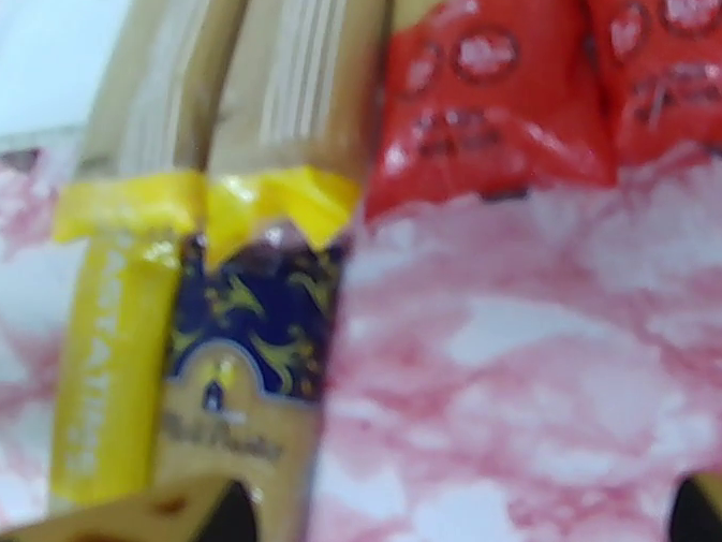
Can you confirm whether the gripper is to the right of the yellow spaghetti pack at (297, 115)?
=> yes
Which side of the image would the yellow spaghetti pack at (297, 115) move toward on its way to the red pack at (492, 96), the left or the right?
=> right
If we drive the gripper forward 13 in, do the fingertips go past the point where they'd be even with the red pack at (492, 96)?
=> yes
